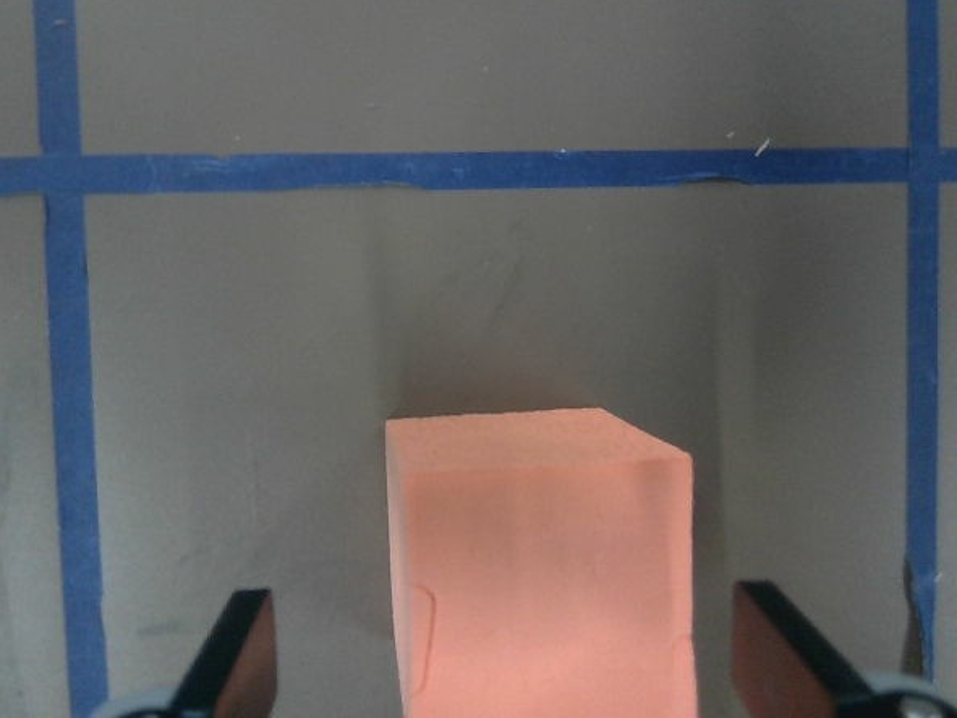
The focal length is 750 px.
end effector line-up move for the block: 1 centimeter right, 2 centimeters up
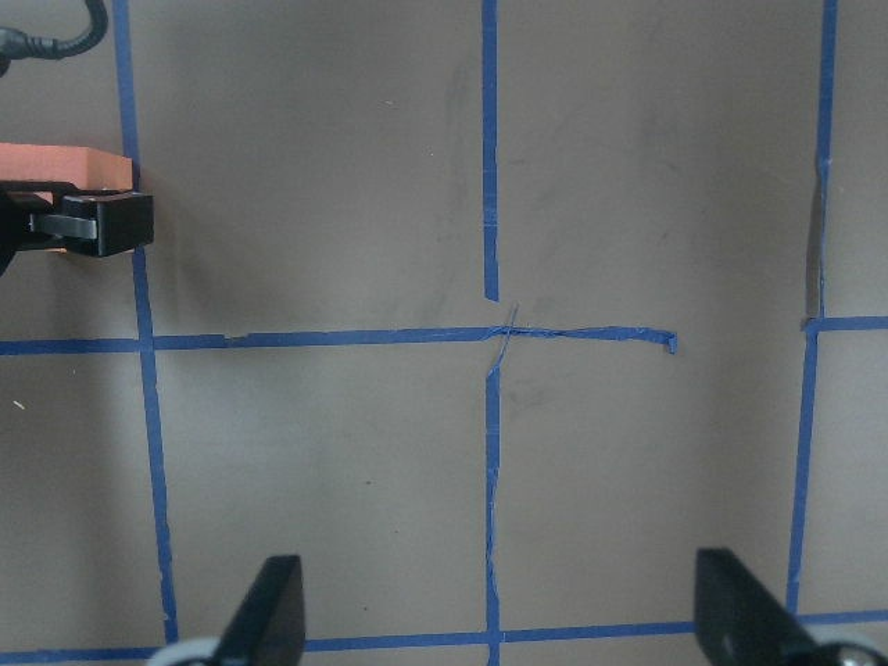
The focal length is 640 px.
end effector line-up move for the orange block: 23 centimeters left, 13 centimeters up
